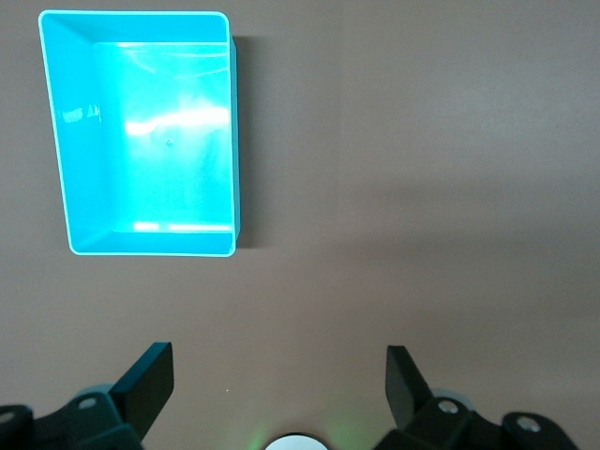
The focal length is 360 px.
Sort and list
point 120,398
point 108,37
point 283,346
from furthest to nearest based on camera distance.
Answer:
1. point 283,346
2. point 108,37
3. point 120,398

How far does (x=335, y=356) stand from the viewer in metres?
0.669

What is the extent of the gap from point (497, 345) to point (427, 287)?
17.9 cm

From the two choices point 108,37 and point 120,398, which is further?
point 108,37

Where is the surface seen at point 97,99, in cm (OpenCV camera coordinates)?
(-32.6, -20.5, 57.1)

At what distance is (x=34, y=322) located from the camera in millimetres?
652

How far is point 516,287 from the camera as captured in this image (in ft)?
2.097

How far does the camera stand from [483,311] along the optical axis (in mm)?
649

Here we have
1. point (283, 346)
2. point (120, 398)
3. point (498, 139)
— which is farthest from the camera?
point (283, 346)

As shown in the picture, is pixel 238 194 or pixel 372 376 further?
pixel 372 376

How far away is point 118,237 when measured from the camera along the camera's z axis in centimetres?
58.6

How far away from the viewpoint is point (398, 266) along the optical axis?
0.631 meters

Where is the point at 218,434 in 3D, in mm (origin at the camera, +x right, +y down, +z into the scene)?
(-165, 402, 706)

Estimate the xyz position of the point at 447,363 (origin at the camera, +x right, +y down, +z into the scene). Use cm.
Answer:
(26.9, 25.0, 67.2)

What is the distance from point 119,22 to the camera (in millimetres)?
481

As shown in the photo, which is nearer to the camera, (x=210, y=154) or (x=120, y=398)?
(x=120, y=398)

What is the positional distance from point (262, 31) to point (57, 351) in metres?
0.666

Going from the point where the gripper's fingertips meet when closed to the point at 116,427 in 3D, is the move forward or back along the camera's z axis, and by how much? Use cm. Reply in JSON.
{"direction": "back", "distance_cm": 7.1}

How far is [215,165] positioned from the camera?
0.593m

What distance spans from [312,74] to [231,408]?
2.024ft

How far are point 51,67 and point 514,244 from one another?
2.468 feet

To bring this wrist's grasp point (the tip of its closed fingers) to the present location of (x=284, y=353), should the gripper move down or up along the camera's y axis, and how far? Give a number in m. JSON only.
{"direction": "down", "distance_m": 0.167}

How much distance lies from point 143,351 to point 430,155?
613 mm

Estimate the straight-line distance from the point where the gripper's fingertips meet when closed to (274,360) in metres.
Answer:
0.538

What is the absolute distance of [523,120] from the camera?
0.577 m

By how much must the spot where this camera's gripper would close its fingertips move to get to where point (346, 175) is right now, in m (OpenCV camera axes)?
(0.081, -0.149, 0.432)

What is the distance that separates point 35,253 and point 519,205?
2.736ft
